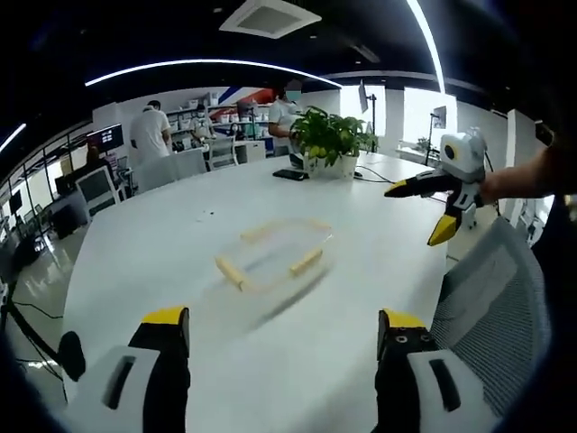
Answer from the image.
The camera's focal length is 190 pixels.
the spot at column 198, row 318 depth (from camera):
23 cm
sensor-to-spot at column 281, row 369 distance:
18 cm
the spot at column 241, row 113–the spot at column 149, row 115 distance:
277 cm
the spot at column 193, row 182 distance from viewpoint:
88 cm
camera depth of the spot at column 197, row 167:
106 cm
closer one (the spot at column 174, row 129, the spot at column 149, row 115):
The spot at column 149, row 115
the spot at column 174, row 129 to the spot at column 193, row 182 straight line:
542 cm
true distance the spot at column 197, row 167 to the spot at column 198, row 318:
104 cm
